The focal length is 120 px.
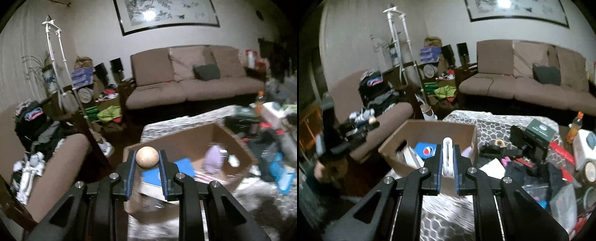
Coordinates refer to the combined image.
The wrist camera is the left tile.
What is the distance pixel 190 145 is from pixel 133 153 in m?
0.275

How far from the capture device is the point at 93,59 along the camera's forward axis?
162.9 cm

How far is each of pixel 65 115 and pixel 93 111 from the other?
74.3 cm

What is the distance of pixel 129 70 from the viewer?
172.8cm

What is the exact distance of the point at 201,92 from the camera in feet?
3.492

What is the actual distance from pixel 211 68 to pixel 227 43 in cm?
88.6

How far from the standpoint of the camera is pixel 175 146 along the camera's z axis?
0.336 m

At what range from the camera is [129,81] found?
1350 mm

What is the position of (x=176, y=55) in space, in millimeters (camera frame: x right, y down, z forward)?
(381, -876, 1353)

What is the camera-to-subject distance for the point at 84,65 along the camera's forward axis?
148.2 centimetres

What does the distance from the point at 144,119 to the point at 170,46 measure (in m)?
1.189

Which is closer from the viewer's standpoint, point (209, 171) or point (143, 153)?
point (143, 153)

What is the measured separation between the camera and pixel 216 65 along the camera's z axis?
50.88 inches

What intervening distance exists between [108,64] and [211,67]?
156.6 centimetres

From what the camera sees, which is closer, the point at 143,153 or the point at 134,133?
the point at 143,153

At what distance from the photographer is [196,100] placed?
1.093 metres

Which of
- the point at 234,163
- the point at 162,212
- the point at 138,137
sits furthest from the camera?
the point at 138,137

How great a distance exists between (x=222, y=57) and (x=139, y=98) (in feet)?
4.530

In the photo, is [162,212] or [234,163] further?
[234,163]

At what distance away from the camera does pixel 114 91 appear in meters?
1.519

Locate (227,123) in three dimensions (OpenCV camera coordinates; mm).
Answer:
(348, 10, 427)

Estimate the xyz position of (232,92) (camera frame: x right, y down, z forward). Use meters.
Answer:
(0.913, -0.316, 1.004)

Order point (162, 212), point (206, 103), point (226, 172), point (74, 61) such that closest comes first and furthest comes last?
point (162, 212) < point (226, 172) < point (206, 103) < point (74, 61)
